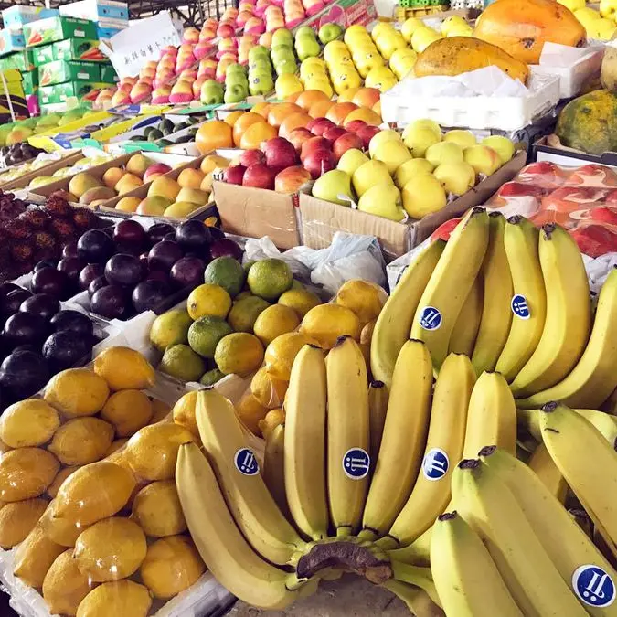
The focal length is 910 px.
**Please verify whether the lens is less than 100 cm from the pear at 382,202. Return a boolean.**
False

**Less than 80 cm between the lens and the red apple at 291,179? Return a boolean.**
False

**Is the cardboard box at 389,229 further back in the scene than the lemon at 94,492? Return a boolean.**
True

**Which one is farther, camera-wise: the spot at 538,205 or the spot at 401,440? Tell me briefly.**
Looks like the spot at 538,205.

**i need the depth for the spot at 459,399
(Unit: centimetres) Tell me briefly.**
About 96 cm.

